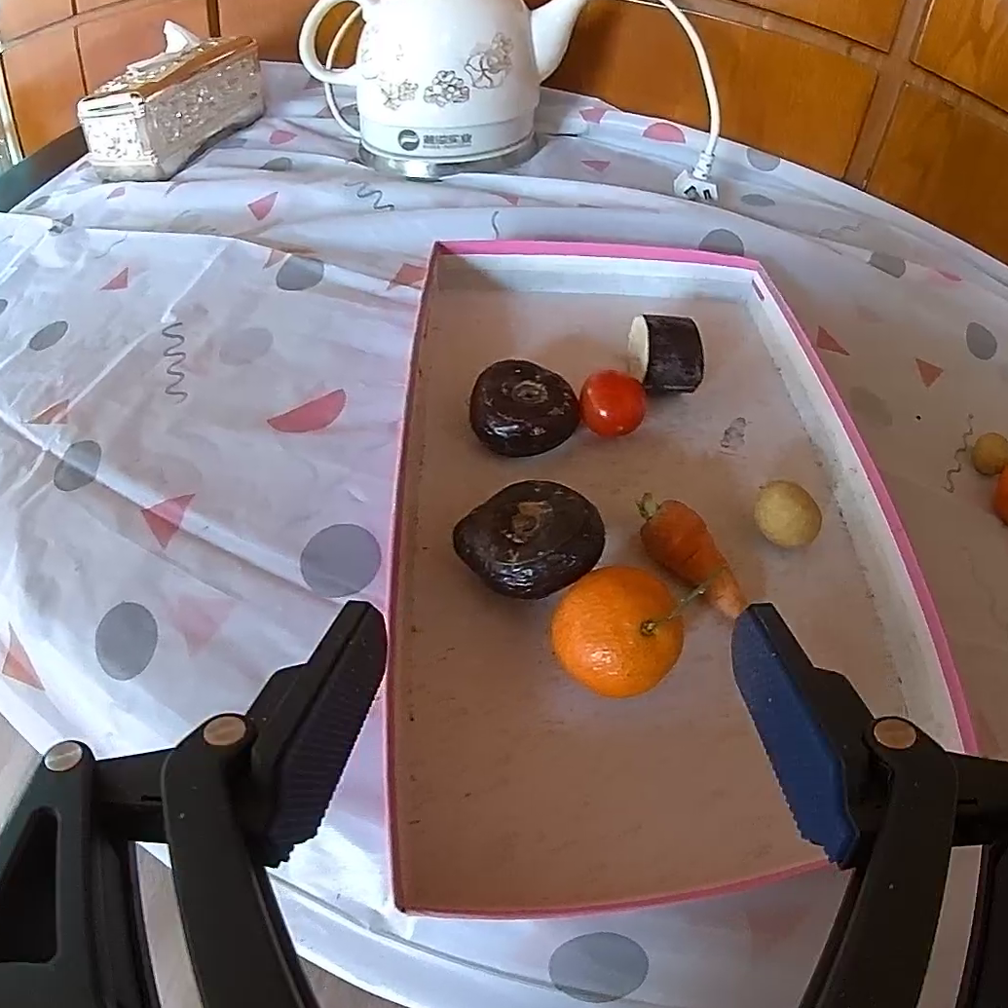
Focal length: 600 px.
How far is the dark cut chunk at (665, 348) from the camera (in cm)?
27.0
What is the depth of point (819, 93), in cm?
42.2
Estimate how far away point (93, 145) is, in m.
0.395
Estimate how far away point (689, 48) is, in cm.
43.3
